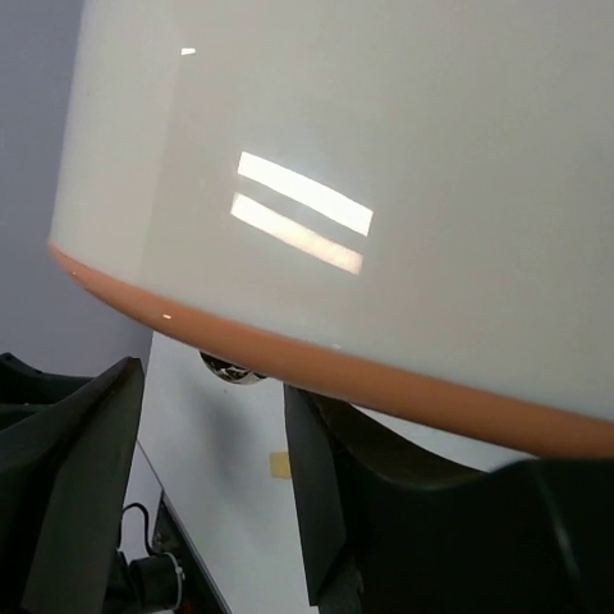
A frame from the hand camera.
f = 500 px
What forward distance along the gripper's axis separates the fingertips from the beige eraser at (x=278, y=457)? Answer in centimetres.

10.6 cm

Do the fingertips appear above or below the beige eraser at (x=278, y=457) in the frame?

Above

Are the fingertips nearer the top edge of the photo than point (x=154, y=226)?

No

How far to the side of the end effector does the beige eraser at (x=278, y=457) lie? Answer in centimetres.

Right 4.5 cm

